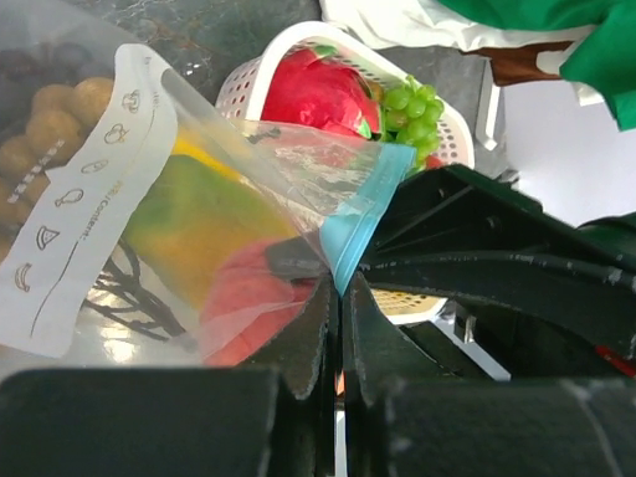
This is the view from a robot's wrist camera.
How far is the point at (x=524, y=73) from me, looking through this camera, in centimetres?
63.2 centimetres.
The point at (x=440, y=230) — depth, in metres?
0.175 metres.
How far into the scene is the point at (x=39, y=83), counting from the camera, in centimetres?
27.8 centimetres.
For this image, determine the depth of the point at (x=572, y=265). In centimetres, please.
13.1 centimetres.
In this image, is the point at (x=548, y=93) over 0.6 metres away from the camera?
Yes.
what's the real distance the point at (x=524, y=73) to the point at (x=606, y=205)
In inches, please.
14.1 inches.
